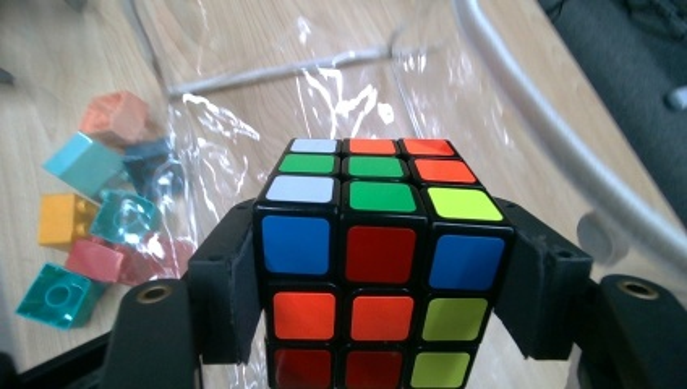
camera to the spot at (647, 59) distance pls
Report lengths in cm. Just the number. 131.5
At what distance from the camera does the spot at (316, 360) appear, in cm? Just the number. 8.8
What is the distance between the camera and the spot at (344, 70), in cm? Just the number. 31.3
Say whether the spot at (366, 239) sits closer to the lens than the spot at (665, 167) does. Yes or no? yes
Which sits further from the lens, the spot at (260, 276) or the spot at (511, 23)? spot at (511, 23)
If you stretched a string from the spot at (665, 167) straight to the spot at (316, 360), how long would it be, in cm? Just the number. 154.9
